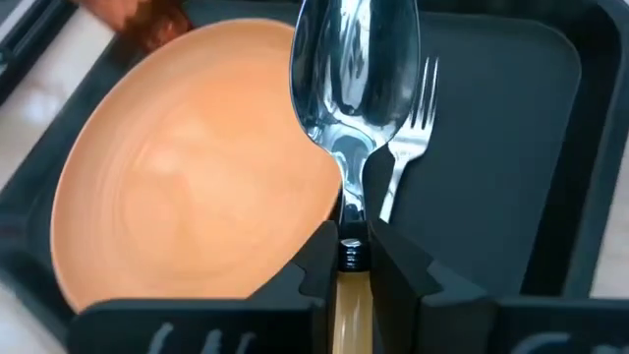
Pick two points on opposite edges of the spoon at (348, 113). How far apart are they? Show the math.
Real size ≈ 4.1 cm
Edges: (296, 113), (409, 113)
Apparent size = 409 - 296 = 113 px
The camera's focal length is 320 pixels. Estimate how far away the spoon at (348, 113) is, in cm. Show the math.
Depth = focal length · real size / apparent size = 320 · 4.1 / 113 = 11.6 cm
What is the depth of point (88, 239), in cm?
24.2
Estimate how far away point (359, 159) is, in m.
0.11
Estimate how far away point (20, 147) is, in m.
0.36
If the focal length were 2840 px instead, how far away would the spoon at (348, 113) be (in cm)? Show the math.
Depth = focal length · real size / apparent size = 2840 · 4.1 / 113 = 103.0 cm
